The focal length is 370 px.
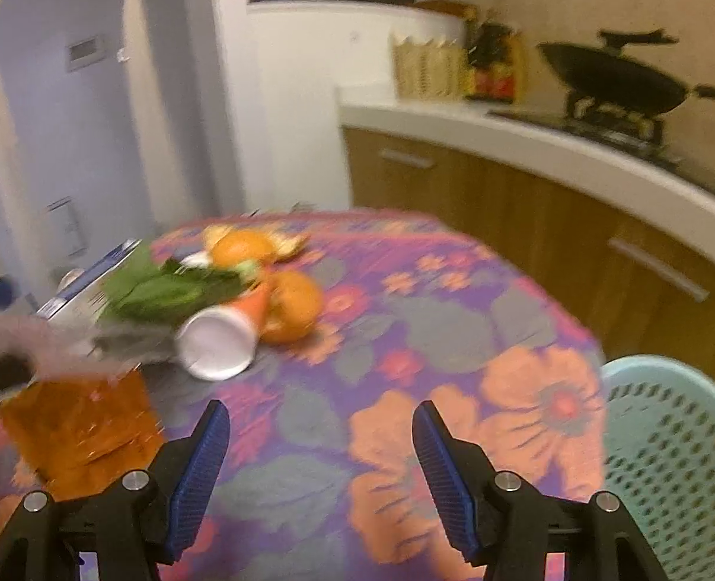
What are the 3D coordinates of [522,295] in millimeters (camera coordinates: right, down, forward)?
(139, 2, 287)

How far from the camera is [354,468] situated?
175 mm

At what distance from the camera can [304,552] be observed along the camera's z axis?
13.6 centimetres

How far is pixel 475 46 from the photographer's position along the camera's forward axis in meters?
0.772

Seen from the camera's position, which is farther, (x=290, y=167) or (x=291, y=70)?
(x=290, y=167)

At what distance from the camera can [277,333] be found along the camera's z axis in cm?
23.9

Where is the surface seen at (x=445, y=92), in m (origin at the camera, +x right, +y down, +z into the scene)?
(0.223, -0.485, 0.784)

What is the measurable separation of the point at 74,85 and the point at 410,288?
6.869ft

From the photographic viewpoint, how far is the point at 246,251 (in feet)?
0.914

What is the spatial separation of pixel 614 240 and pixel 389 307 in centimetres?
30.6

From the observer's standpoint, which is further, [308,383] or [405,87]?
[405,87]

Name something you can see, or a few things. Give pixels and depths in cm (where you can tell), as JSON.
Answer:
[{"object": "light blue basket", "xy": [680, 481]}, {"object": "orange wrapper", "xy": [79, 430], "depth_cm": 13.9}, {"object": "white paper cup", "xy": [215, 345], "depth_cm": 22.3}]

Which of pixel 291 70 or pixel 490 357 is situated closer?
pixel 490 357

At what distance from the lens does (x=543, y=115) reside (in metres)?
0.582

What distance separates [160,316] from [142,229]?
2.040m

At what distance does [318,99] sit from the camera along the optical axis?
0.723 metres

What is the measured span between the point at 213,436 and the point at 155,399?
0.538ft

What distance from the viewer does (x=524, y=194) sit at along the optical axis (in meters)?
0.467
